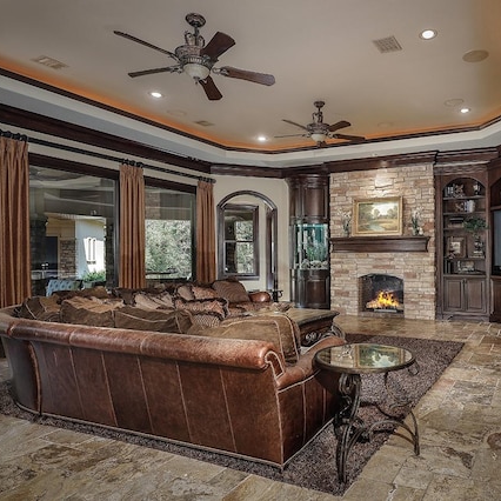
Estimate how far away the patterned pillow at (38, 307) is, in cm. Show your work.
Edges: (16, 310), (60, 310)
True size ≈ 34.8 cm
Size in pixels = 60 − 16 = 44 px
Focal length ≈ 470 px
Distance = focal length × true size / size in pixels = 470 × 34.8 / 44 = 371.7 cm
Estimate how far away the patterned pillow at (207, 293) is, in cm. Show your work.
Edges: (192, 293), (217, 293)
True size ≈ 33.2 cm
Size in pixels = 217 − 192 = 25 px
Distance = focal length × true size / size in pixels = 470 × 33.2 / 25 = 624.2 cm
